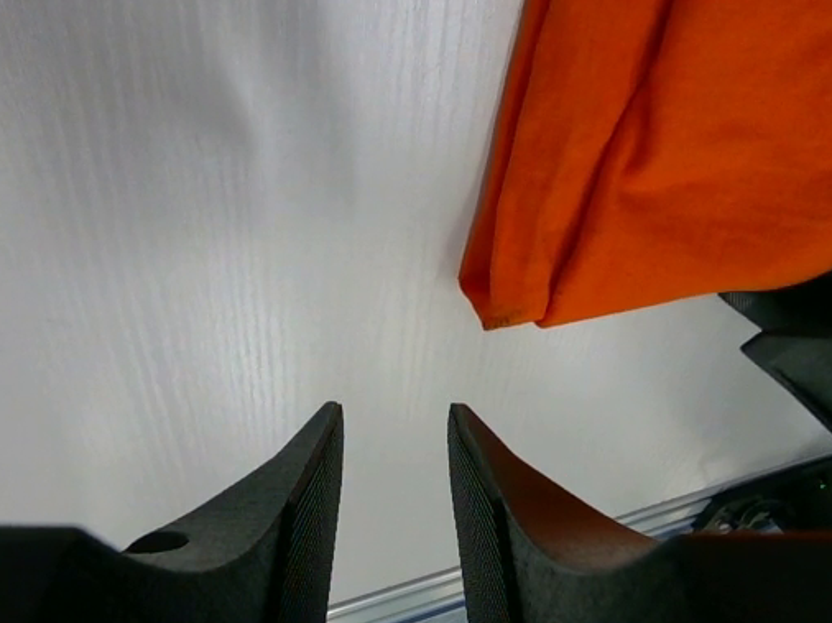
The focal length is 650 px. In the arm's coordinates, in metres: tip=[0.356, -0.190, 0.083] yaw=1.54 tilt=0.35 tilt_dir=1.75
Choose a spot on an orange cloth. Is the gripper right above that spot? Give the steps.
Orange cloth: pixel (714, 114)
Going straight down, the gripper lands at: (316, 236)
Offset right in the image ≈ 0.118 m
Offset up in the image ≈ 0.030 m
Image right, in the arm's axes = (cos(yaw), sin(yaw)) = (cos(1.54), sin(1.54)) = (0.031, 1.000)
Image up, in the arm's axes = (-sin(yaw), cos(yaw)) = (-1.000, 0.031)
Move = offset right × image right + offset up × image up = 0.118 × (0.031, 1.000) + 0.030 × (-1.000, 0.031) = (-0.026, 0.119) m
Target = tip + move = (0.356, -0.190) + (-0.026, 0.119) = (0.330, -0.071) m
Distance to move = √((-0.026)² + 0.119²) = 0.122 m
Lined up (within 0.02 m)? 0.122 ≥ 0.02, so no
